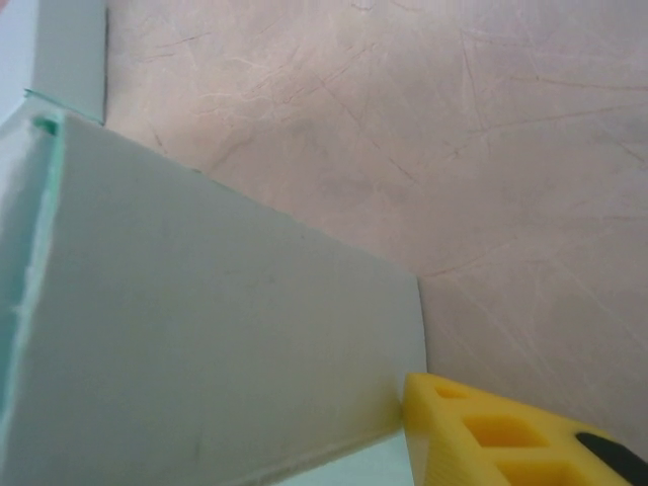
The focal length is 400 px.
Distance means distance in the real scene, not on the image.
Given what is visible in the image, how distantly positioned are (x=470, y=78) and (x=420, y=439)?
105 mm

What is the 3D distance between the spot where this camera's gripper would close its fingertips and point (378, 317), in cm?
2.2

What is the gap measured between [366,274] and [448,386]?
0.030 meters

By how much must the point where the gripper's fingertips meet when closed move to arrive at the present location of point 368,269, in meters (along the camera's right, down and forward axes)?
(0.010, -0.029, 0.004)

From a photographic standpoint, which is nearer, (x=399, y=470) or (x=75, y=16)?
(x=399, y=470)

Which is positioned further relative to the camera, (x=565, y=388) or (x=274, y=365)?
(x=565, y=388)

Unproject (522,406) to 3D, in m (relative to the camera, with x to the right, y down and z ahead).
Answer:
(0.037, 0.030, 0.072)

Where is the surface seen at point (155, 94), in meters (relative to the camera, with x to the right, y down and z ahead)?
(-0.092, -0.084, 0.222)

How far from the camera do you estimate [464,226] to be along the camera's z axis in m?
0.115

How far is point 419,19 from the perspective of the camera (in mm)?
137

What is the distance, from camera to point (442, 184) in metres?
0.121

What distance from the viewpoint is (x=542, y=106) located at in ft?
0.361

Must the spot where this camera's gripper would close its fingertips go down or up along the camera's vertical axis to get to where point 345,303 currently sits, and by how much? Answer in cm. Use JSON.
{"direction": "up", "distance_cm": 2.2}

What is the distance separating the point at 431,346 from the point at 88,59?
0.880 ft

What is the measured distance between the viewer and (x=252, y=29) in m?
0.186

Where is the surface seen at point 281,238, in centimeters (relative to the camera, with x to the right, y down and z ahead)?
(-0.7, -0.1, 7.3)

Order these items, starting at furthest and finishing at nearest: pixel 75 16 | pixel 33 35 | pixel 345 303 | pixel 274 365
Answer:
pixel 75 16 → pixel 33 35 → pixel 345 303 → pixel 274 365

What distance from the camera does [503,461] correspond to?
0.187ft

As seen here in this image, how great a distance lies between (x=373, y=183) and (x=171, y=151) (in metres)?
0.119

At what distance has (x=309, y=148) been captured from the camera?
0.502 feet

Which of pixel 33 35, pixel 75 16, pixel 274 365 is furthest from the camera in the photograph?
pixel 75 16

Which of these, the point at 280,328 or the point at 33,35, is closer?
the point at 280,328

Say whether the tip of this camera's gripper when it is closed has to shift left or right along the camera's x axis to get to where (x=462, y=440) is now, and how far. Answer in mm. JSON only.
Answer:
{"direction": "right", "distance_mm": 21}

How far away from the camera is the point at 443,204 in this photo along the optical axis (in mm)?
120

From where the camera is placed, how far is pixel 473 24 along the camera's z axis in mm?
126

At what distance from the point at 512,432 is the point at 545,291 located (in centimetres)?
4.5

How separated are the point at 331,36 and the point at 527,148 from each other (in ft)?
0.298
